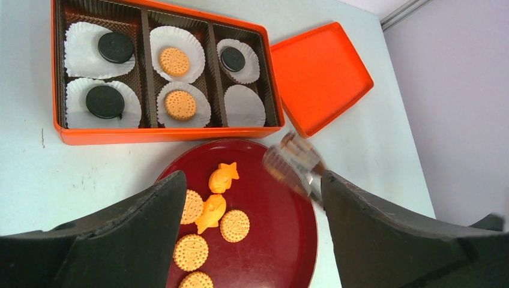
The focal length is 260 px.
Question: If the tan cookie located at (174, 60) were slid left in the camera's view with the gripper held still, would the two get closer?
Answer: No

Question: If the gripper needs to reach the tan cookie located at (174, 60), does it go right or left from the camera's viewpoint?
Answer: Left

